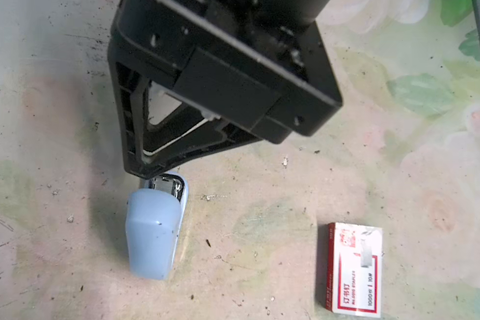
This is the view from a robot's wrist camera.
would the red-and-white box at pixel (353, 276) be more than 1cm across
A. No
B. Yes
B. Yes

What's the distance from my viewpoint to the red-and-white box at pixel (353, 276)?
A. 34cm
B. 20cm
B. 20cm

